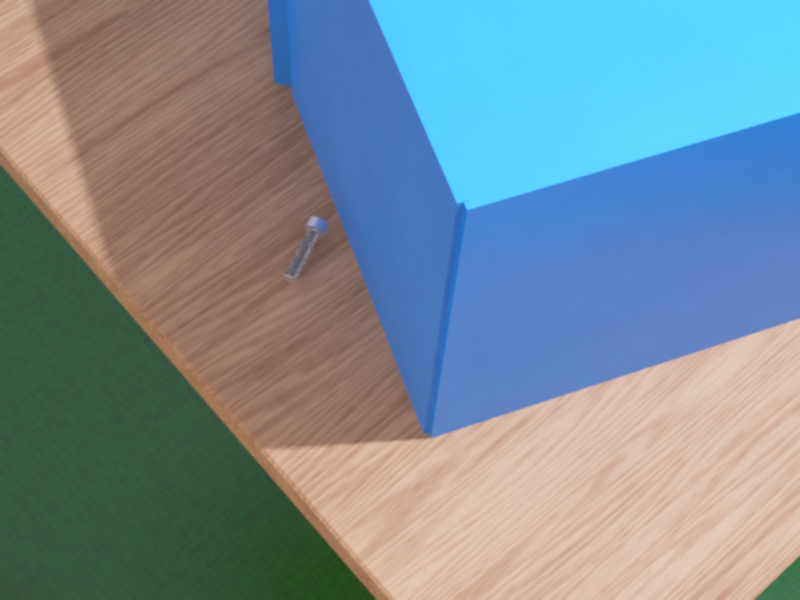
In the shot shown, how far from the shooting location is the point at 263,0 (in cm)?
83.2

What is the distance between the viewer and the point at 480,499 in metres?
0.69

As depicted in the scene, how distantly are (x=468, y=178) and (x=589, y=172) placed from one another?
0.150ft

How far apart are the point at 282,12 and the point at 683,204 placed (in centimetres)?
28.2

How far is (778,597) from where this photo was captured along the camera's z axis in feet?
4.31

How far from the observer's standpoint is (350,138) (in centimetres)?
66.2

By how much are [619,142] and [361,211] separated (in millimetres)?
208

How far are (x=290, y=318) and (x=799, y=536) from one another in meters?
0.29

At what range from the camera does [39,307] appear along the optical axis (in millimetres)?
1426

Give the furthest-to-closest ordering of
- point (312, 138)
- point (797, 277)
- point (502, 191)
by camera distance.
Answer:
point (312, 138)
point (797, 277)
point (502, 191)

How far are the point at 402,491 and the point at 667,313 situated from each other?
0.16 m

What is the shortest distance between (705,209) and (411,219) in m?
0.12

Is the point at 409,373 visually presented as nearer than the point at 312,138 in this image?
Yes

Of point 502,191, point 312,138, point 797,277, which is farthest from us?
point 312,138

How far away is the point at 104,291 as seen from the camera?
1.44 metres

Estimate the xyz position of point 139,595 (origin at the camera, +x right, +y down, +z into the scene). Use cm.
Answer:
(-25.0, 28.4, 129.2)

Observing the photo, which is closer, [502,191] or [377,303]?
[502,191]

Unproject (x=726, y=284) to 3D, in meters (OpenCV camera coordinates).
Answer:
(0.160, -0.008, 0.658)

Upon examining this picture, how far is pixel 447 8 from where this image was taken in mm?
538

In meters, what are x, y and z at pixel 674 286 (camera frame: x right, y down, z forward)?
(0.130, -0.006, 0.636)

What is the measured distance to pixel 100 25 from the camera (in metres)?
0.82

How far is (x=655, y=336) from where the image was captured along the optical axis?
2.259ft

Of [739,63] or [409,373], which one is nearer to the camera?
[739,63]
